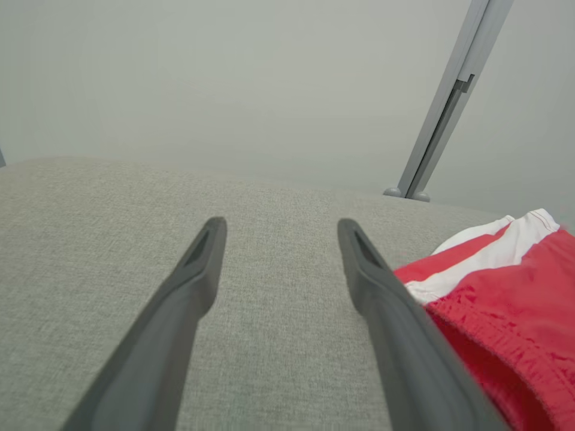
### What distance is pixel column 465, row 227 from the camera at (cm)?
32.4 cm

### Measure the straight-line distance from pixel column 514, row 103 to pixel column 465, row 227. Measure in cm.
42.5 cm

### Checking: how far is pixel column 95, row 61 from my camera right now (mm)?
578 mm

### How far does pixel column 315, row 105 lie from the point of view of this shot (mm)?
596 mm

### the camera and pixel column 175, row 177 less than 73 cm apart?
Yes

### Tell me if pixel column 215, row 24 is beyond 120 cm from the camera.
No

